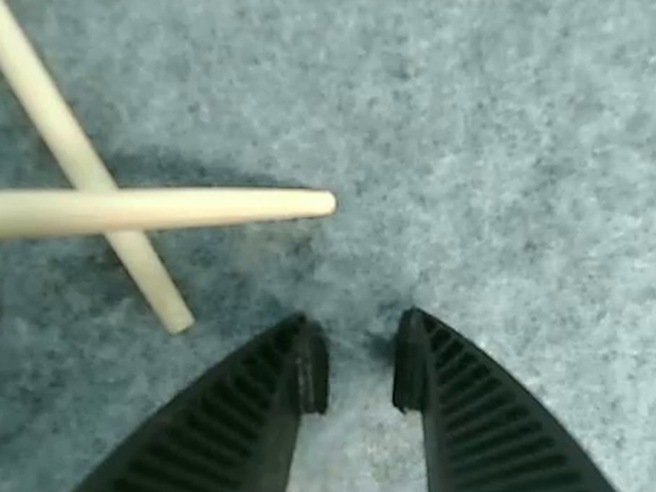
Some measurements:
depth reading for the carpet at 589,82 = 11.1 cm
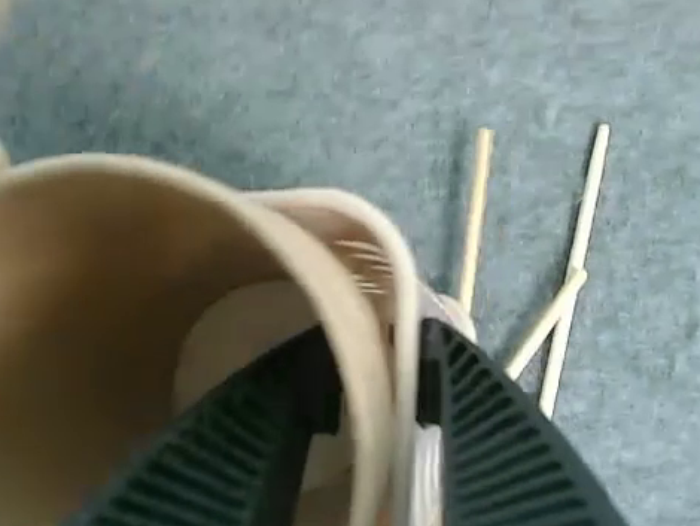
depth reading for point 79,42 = 24.7 cm
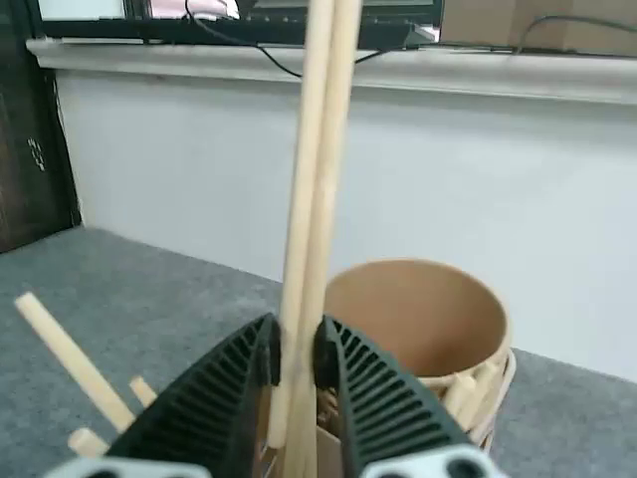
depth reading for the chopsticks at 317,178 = 11.8 cm
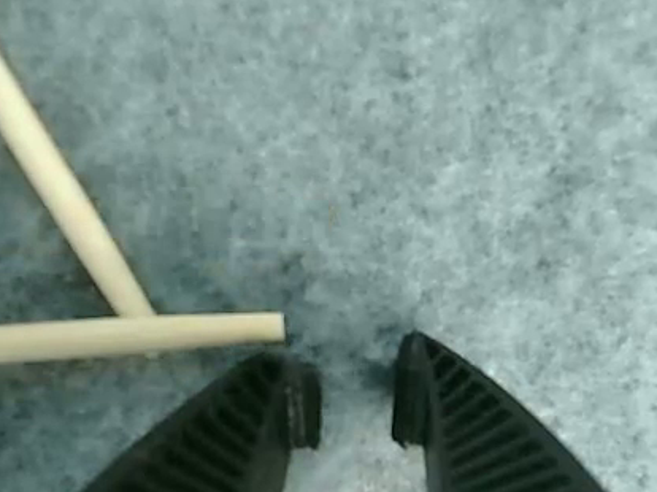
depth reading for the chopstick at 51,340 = 10.6 cm
